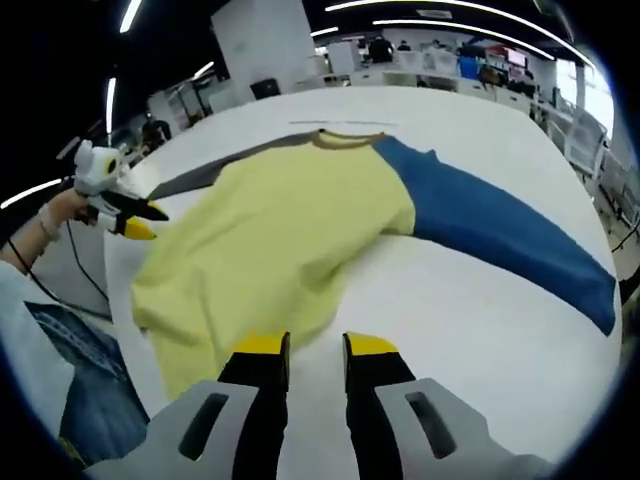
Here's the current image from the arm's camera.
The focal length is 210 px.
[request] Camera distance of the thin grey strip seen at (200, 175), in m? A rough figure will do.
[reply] 0.40 m
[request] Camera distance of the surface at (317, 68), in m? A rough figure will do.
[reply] 1.94 m
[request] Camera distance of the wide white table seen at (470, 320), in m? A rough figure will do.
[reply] 0.11 m
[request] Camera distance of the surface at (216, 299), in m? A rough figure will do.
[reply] 0.16 m
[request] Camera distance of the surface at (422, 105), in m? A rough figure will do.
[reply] 0.45 m
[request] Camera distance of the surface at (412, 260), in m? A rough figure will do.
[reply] 0.16 m
